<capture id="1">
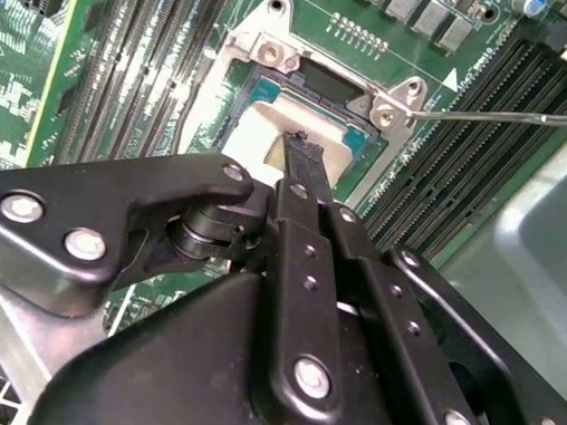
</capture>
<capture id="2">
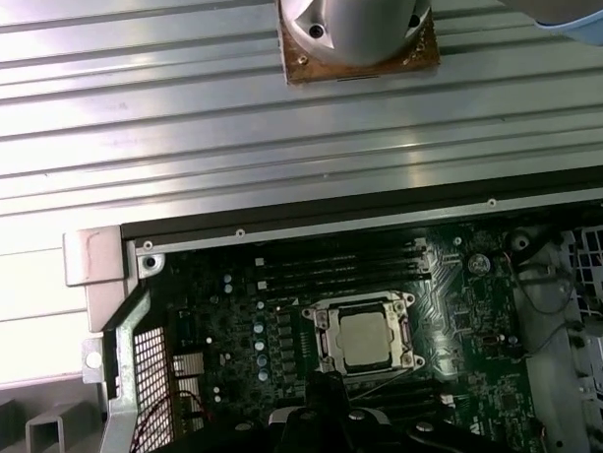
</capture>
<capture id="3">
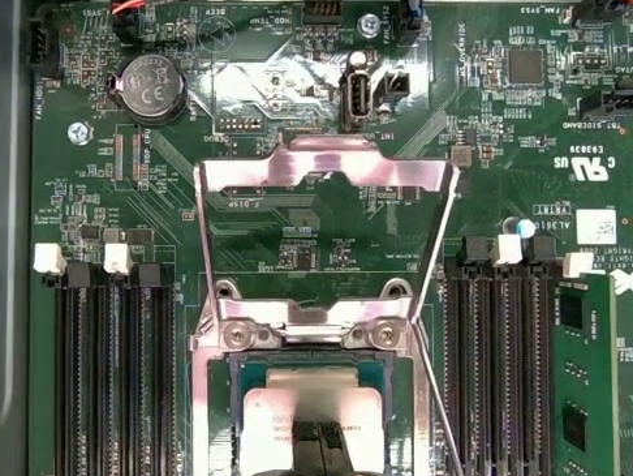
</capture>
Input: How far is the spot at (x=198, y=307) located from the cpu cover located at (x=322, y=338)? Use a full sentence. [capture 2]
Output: A string stretched from the spot at (x=198, y=307) to the cpu cover located at (x=322, y=338) would measure 114 mm.
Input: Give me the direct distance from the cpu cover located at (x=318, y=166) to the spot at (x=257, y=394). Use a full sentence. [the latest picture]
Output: The estimated distance from the spot at (x=257, y=394) to the cpu cover located at (x=318, y=166) is 78 mm.
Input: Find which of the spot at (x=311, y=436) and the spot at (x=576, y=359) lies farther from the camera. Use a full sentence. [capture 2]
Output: Of the spot at (x=311, y=436) and the spot at (x=576, y=359), the one with the larger depth is the spot at (x=576, y=359).
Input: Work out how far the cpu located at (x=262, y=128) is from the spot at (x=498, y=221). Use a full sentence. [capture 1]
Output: The distance separating the cpu located at (x=262, y=128) and the spot at (x=498, y=221) is roughly 107 mm.
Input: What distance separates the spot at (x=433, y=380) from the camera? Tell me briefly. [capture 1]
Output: The spot at (x=433, y=380) sits 79 mm from the camera.
